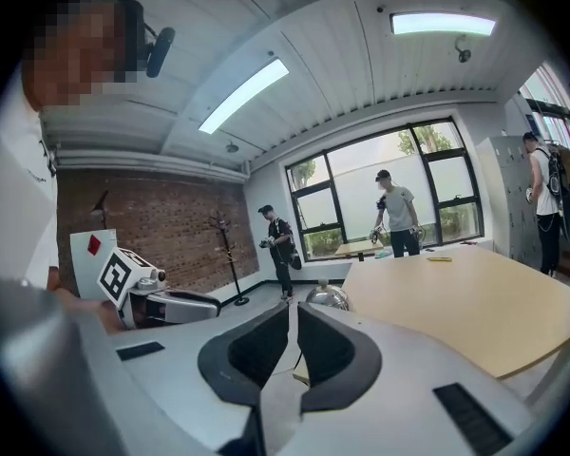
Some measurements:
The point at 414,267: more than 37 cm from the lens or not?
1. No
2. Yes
2.
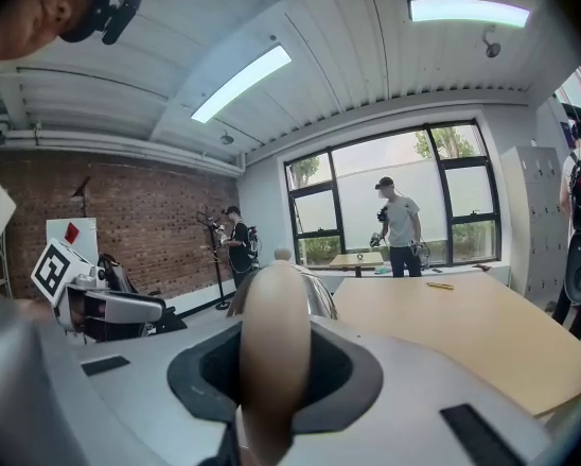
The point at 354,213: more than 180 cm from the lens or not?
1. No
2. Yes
2.
